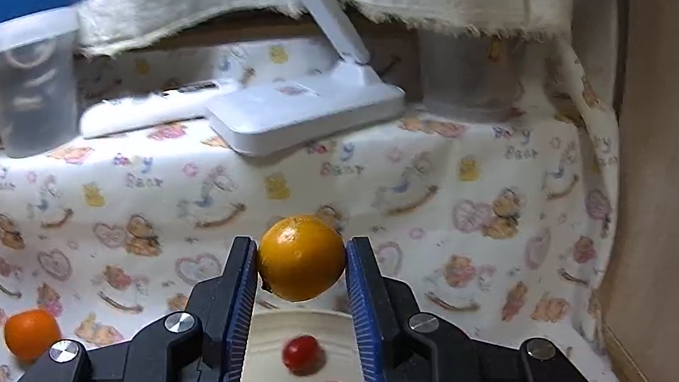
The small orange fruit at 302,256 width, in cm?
Around 2.7 cm, I'd say.
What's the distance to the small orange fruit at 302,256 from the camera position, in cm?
That's 11.4 cm.
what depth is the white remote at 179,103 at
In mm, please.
About 295 mm from the camera.
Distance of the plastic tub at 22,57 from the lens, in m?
About 0.231 m from the camera.
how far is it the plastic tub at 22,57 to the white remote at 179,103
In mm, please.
About 132 mm apart.
